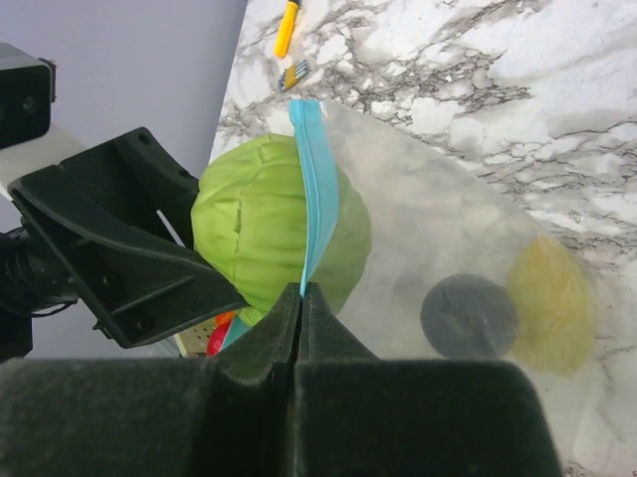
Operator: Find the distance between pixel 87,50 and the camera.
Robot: 613 mm
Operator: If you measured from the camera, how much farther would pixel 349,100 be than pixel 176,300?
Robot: 301 mm
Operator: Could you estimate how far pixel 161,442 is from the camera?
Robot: 31 mm
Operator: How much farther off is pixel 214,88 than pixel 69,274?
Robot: 577 mm
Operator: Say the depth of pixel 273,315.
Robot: 111 mm
